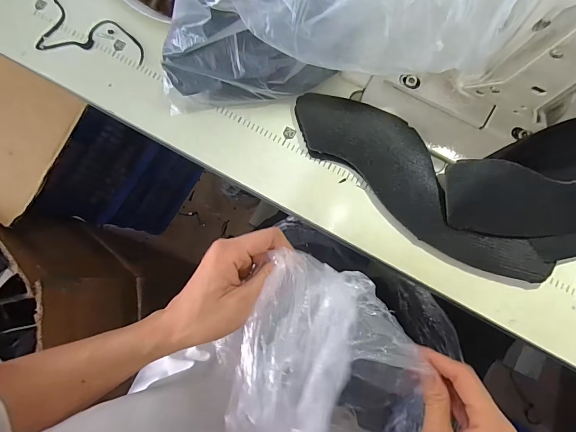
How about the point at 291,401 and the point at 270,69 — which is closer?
the point at 291,401

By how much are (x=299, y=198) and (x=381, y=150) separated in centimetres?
8.9

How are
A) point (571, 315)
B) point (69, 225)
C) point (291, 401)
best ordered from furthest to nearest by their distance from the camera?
1. point (69, 225)
2. point (571, 315)
3. point (291, 401)

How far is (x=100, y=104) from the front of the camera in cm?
36.5

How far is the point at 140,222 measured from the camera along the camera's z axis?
976 millimetres

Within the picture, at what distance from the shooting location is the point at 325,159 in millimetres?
343

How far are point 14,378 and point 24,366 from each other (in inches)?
0.43

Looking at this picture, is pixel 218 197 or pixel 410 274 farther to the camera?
pixel 218 197

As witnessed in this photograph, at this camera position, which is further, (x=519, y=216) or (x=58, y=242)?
(x=58, y=242)

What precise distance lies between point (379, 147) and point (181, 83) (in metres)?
0.191

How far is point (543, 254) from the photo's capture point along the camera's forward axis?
311 millimetres

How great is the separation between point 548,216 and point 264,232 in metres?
0.243

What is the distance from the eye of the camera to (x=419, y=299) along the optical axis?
40.4 centimetres

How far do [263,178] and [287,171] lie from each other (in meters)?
0.024

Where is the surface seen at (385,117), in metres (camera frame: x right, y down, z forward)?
(0.093, -0.094, 0.340)

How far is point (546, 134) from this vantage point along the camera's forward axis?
12.12 inches

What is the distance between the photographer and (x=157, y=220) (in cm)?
104.0

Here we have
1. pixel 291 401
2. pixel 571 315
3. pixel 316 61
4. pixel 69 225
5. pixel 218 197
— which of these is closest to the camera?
pixel 291 401

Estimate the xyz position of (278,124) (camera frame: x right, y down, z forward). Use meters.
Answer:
(-0.008, -0.089, 0.352)

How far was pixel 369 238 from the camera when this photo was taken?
0.338 m

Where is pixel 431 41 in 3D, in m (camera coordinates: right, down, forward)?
(0.101, -0.123, 0.250)

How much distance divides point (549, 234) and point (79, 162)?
706 mm

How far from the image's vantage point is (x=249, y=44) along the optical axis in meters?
0.299
